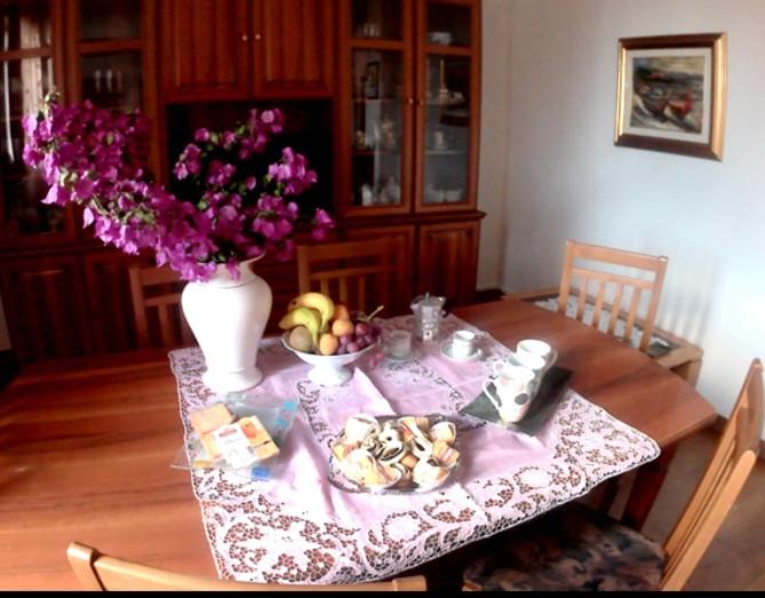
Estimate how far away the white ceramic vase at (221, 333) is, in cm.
148.0
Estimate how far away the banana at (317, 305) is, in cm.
158.4
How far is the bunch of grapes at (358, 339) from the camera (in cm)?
153.0
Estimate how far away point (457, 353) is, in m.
1.733
